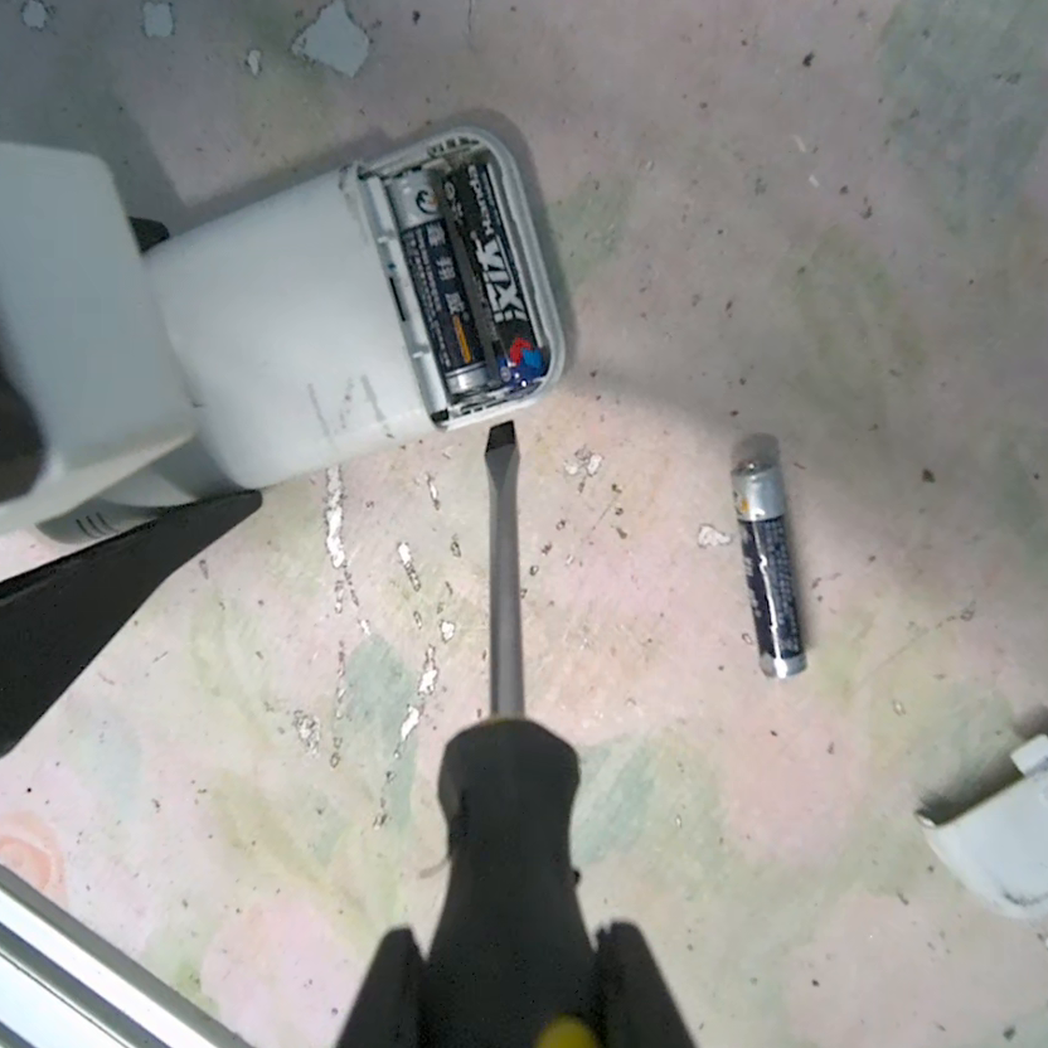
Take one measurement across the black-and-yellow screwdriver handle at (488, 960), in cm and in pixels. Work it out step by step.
True size: about 1.6 cm
Edge pixels: (429, 955), (593, 969)
Size in the image = sqrt((593 - 429)^2 + (969 - 955)^2) = 165 px
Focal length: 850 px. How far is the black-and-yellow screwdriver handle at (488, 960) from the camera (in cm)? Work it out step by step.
Distance from the camera = focal length * true size / size in the image = 850 * 1.6 / 165 = 8.2 cm
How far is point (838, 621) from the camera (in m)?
0.186
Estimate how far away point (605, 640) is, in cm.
19.6
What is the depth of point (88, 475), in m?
0.086
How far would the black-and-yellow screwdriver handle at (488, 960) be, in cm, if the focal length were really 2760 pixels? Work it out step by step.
Distance from the camera = focal length * true size / size in the image = 2760 * 1.6 / 165 = 26.8 cm
